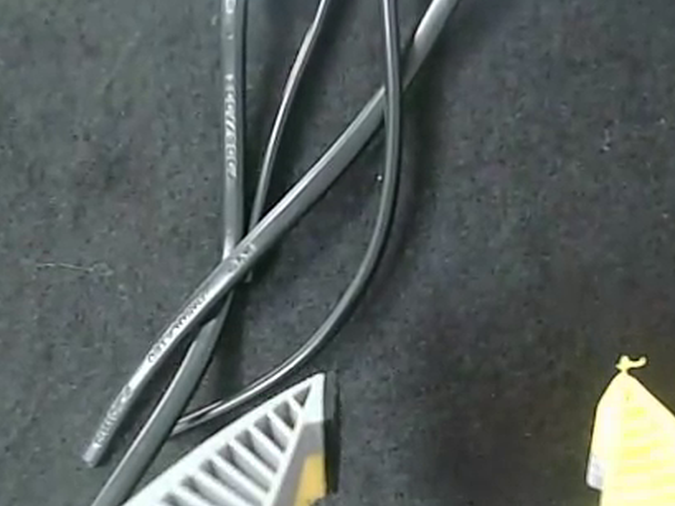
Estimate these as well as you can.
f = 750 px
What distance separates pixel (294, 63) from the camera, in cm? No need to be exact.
Around 16 cm
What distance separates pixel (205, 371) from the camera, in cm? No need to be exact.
Around 15 cm
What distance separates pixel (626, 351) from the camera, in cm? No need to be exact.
Around 13 cm
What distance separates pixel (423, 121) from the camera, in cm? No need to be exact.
Around 15 cm
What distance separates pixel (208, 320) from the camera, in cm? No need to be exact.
Around 15 cm
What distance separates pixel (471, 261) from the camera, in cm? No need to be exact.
Around 14 cm
